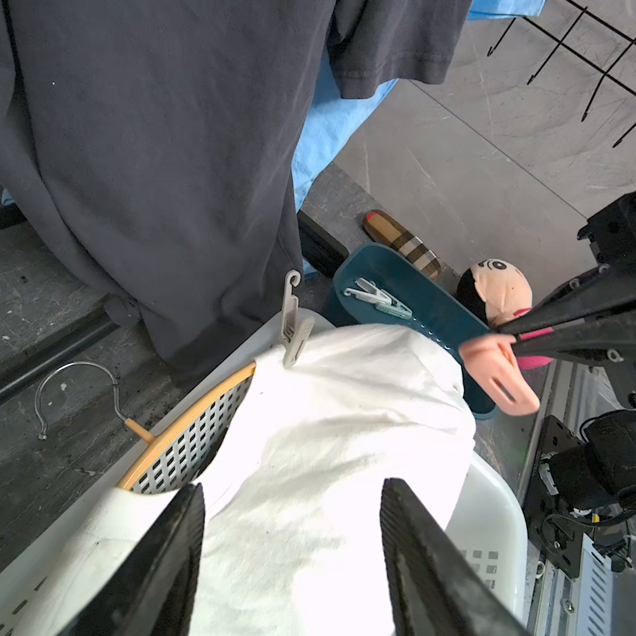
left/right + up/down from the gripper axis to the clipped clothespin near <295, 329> 0.1 inches right, 2.3 inches down
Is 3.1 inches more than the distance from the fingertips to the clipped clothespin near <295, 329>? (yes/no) no
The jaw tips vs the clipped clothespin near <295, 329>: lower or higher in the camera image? lower
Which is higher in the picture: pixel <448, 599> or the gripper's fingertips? the gripper's fingertips
